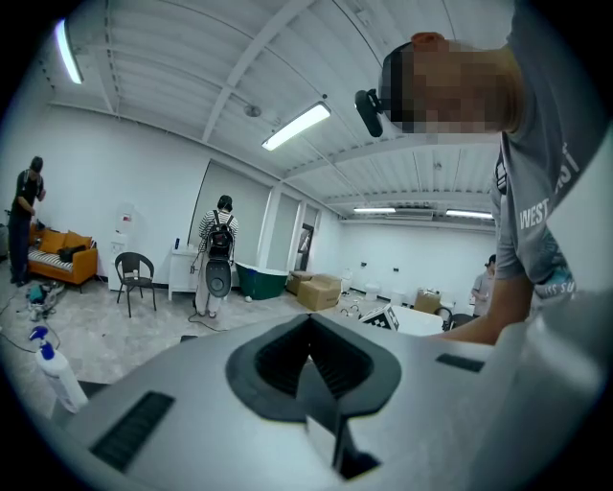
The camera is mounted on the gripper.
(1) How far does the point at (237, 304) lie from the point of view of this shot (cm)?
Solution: Around 229.0 cm.
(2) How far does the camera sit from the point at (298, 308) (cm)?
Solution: 272.0 cm, roughly.
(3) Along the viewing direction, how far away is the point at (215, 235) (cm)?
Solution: It's roughly 158.7 cm from the lens.
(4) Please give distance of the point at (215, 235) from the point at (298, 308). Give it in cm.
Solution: 201.5 cm
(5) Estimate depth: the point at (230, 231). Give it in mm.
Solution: The depth is 1687 mm.
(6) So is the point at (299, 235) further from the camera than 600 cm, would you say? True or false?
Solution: False
